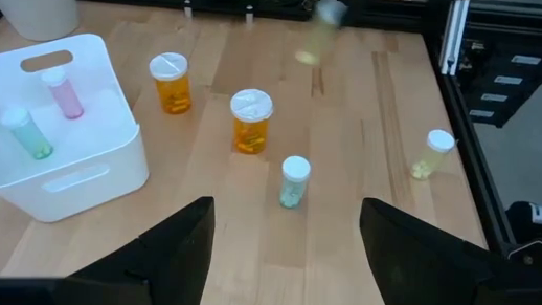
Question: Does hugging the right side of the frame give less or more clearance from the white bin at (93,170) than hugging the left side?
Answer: more

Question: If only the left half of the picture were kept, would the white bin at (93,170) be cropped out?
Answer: no

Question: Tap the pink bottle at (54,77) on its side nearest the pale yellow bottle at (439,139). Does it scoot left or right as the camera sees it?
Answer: left

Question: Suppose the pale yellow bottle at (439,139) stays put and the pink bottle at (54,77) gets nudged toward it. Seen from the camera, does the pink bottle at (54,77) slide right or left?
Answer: right

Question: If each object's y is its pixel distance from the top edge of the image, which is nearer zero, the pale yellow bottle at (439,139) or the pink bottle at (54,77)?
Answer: the pink bottle

